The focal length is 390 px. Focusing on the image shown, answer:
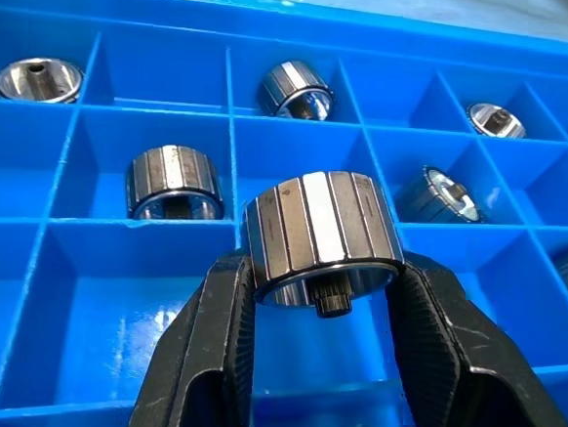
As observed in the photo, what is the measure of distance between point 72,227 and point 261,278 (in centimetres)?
6.0

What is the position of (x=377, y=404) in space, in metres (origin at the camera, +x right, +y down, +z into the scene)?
(0.028, 0.057, 0.114)

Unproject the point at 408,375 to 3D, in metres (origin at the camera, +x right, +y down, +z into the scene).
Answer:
(0.025, 0.033, 0.078)

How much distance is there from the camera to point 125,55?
0.497ft

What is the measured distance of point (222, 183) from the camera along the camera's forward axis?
0.493ft

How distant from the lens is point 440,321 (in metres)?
0.07

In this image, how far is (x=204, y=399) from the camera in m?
0.06

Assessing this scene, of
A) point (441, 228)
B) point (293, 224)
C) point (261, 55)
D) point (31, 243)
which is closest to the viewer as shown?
point (293, 224)

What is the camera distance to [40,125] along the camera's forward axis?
129 mm

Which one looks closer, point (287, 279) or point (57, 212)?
point (287, 279)

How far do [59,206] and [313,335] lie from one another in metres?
0.09

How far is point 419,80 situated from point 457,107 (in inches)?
0.88

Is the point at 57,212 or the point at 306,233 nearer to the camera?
the point at 306,233

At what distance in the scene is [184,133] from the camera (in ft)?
0.46

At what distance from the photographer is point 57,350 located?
0.11m

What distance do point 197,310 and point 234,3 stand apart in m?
0.12

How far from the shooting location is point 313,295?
3.52 inches
